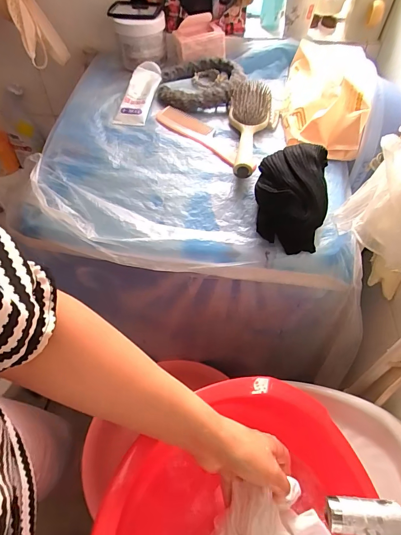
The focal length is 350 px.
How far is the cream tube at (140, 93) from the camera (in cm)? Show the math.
Edge pixels: (153, 62), (127, 125)
Physical span ≈ 12.8 cm
Span in pixels = sqrt((153 - 127)^2 + (125 - 62)^2) = 68 px
Distance from the camera = focal length * physical span / span in pixels = 350 * 12.8 / 68 = 65.9 cm
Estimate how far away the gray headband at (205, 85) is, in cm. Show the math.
Edge pixels: (156, 94), (245, 77)
Physical span ≈ 16.9 cm
Span in pixels = sqrt((245 - 156)^2 + (94 - 77)^2) = 91 px
Distance from the camera = focal length * physical span / span in pixels = 350 * 16.9 / 91 = 65.0 cm
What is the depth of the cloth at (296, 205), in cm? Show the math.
Edge pixels: (290, 145), (292, 254)
Physical span ≈ 15.5 cm
Span in pixels = sqrt((292 - 290)^2 + (254 - 145)^2) = 109 px
Distance from the camera = focal length * physical span / span in pixels = 350 * 15.5 / 109 = 49.8 cm
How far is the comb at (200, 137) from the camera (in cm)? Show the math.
Edge pixels: (159, 111), (235, 156)
Physical span ≈ 15.2 cm
Span in pixels = sqrt((235 - 159)^2 + (156 - 111)^2) = 88 px
Distance from the camera = focal length * physical span / span in pixels = 350 * 15.2 / 88 = 60.5 cm
